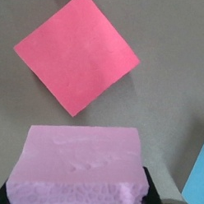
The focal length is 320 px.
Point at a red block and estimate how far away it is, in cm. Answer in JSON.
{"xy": [76, 52], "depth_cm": 20.9}
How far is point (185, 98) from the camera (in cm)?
28.3
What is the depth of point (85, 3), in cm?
20.6
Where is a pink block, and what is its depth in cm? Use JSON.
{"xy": [79, 189], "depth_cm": 12.2}
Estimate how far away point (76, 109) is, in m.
0.21
